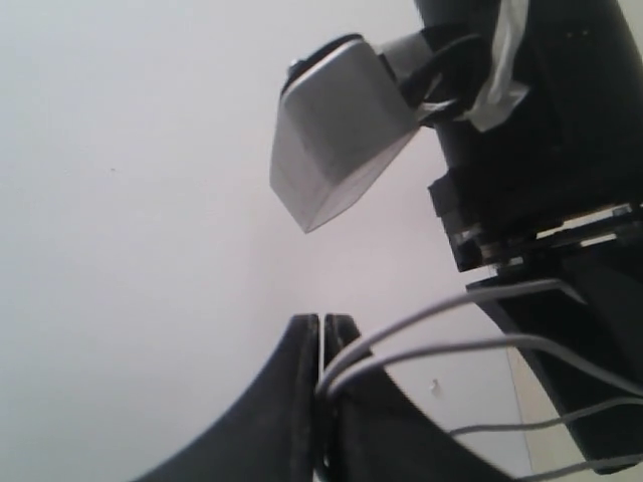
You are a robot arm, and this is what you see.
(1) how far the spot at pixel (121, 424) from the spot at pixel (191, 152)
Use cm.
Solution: 33.9 centimetres.
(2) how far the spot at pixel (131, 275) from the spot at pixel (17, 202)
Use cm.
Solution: 15.5 centimetres.
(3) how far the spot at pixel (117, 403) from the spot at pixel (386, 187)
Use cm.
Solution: 45.1 centimetres.
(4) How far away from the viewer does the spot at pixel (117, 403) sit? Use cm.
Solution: 55.2 centimetres.
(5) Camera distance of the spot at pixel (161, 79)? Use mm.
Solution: 687 millimetres.
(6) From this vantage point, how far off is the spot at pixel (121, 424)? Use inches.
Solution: 21.5 inches.
